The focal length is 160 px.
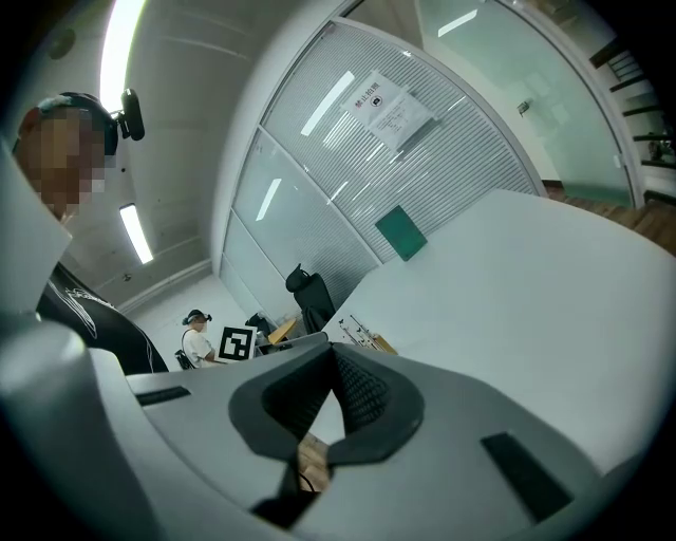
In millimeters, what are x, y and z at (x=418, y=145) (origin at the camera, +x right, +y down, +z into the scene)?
(466, -693, 710)

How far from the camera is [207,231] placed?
8.673 ft

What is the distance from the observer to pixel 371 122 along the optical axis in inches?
29.57

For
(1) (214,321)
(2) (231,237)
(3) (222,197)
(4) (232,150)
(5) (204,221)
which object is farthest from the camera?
(1) (214,321)

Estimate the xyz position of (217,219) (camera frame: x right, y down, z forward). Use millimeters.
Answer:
(-1959, -800, 2203)

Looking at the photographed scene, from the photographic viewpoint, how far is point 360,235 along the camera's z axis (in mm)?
1148

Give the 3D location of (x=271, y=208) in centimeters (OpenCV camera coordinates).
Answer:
(-65.8, -60.6, 151.0)

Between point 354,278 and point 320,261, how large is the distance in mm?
357

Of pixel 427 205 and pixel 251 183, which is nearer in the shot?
pixel 427 205

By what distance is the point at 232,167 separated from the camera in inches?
60.20

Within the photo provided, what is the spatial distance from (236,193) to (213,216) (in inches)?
37.51

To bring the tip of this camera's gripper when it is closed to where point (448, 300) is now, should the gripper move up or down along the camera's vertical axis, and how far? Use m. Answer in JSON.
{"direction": "down", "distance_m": 0.025}

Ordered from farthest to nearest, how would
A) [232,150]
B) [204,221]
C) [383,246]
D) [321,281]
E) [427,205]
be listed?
[204,221]
[232,150]
[321,281]
[383,246]
[427,205]

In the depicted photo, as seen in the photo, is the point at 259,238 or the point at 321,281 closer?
the point at 321,281

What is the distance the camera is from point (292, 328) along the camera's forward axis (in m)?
1.69

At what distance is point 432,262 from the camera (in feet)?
1.84

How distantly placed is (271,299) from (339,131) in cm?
223.0

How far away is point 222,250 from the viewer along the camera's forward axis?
2.58m

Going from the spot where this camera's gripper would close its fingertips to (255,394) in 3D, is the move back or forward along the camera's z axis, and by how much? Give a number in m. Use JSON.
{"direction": "back", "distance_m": 0.055}

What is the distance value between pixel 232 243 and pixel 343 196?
2055mm

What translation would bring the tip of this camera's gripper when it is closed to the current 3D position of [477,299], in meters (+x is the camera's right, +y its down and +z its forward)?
(0.293, 0.011, 0.150)

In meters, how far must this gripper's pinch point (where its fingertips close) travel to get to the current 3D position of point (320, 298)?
1.18

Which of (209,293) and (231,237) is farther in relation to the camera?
(209,293)

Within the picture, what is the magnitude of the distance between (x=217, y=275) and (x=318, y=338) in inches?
164.79

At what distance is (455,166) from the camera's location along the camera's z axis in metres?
0.66

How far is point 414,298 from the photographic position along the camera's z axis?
1.498 feet
